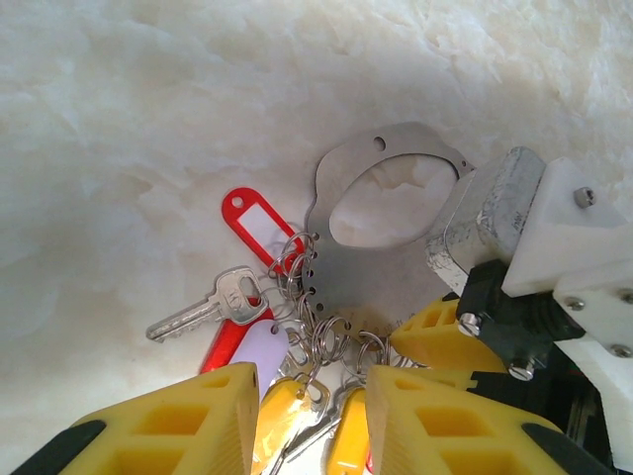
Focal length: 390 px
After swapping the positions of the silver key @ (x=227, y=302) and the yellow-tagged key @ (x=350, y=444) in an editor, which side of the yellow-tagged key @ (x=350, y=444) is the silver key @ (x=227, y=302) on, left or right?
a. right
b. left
a

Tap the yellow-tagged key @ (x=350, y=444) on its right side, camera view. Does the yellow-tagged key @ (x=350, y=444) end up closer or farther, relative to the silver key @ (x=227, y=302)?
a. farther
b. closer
b

